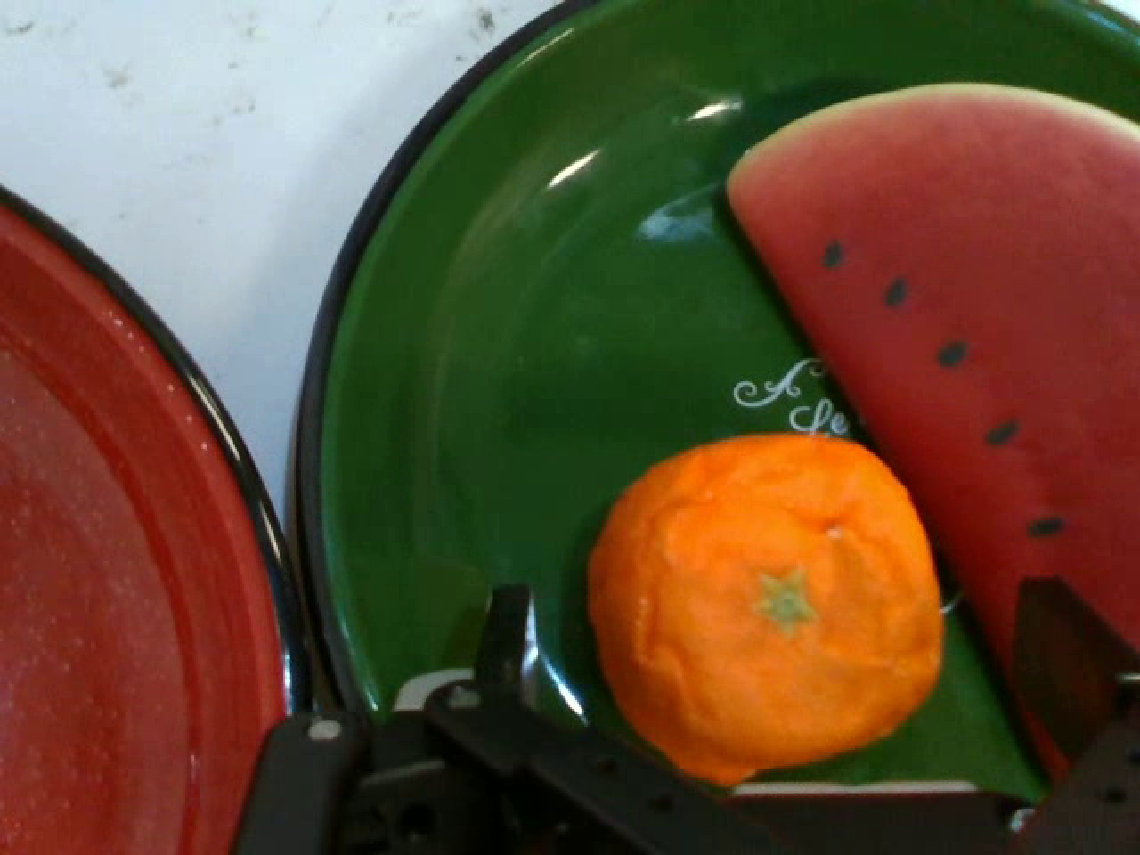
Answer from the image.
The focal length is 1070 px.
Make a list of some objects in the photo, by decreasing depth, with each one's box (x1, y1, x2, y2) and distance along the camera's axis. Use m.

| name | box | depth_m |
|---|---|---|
| green plate | [299, 0, 1140, 798] | 0.232 |
| red watermelon slice | [729, 84, 1140, 668] | 0.213 |
| red plate | [0, 194, 308, 855] | 0.201 |

